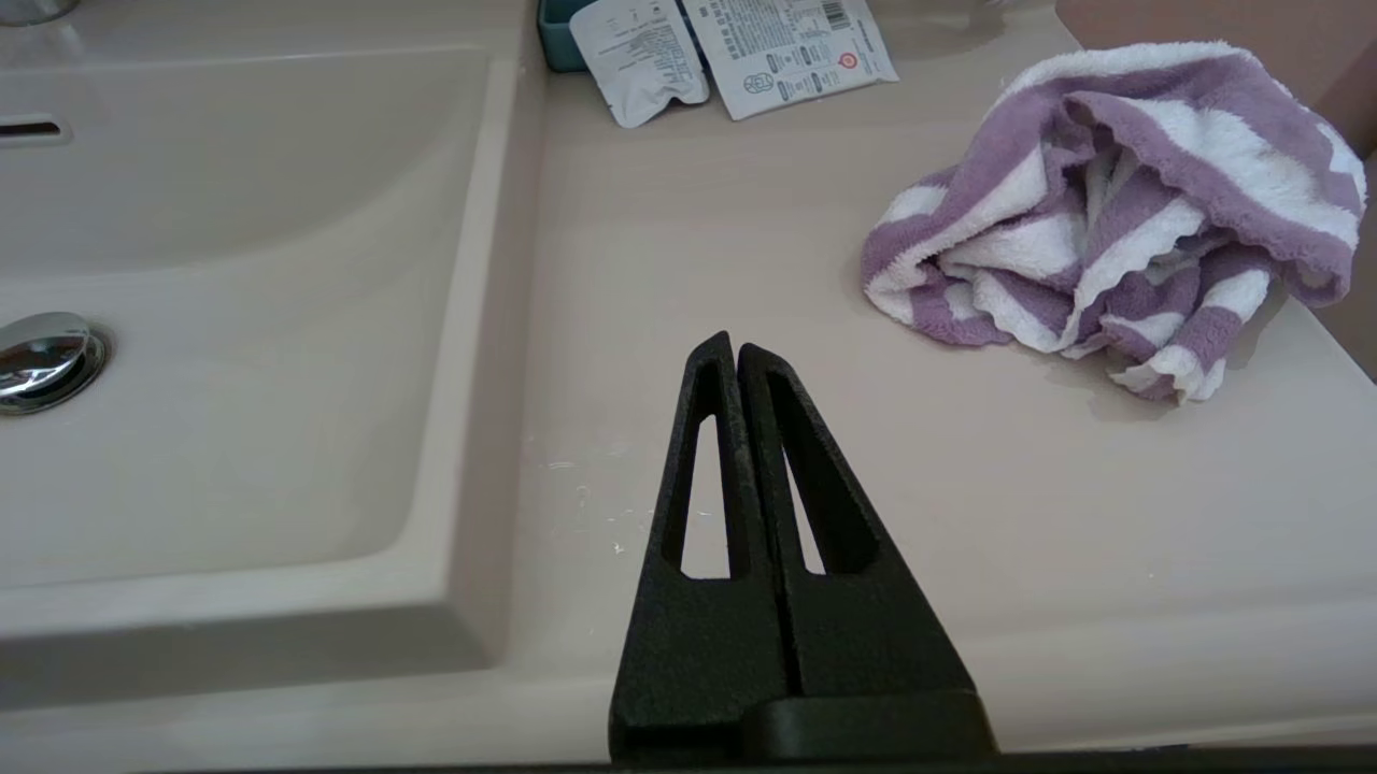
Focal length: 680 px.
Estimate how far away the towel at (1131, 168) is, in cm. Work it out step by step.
Actual size ≈ 13.4 cm
Edges: (1081, 356), (1165, 43)
Size in pixels = sqrt((1165 - 1081)^2 + (356 - 43)^2) = 324 px
Distance from the camera = focal length * actual size / size in pixels = 680 * 13.4 / 324 = 28.1 cm
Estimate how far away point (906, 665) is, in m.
0.070
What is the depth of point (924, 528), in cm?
25.5
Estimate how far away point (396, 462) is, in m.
0.299
